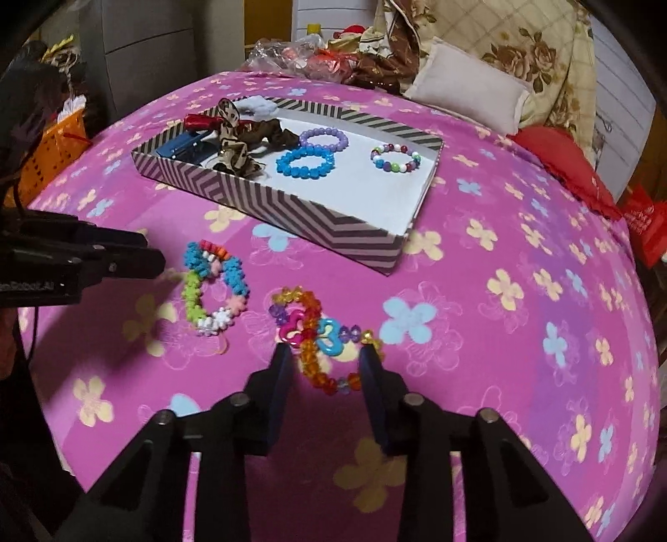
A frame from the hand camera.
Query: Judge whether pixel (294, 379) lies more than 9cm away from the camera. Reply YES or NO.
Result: YES
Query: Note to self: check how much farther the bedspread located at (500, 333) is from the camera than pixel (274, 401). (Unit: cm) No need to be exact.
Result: 7cm
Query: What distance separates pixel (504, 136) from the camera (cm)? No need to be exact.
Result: 56cm
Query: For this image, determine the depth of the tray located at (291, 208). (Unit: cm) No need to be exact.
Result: 17cm
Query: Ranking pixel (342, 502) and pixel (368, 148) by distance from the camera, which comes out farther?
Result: pixel (368, 148)
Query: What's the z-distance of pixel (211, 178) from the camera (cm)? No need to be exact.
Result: 18cm
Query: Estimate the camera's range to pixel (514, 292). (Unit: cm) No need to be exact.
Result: 17cm
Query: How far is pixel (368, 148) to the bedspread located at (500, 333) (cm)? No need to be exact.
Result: 26cm
